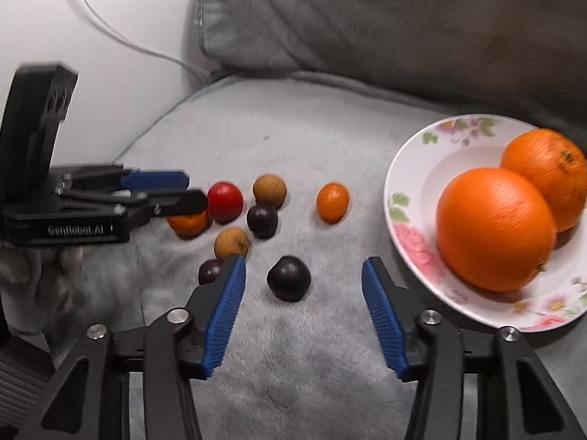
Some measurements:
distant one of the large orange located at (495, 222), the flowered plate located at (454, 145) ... The flowered plate
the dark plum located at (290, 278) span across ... 2.6cm
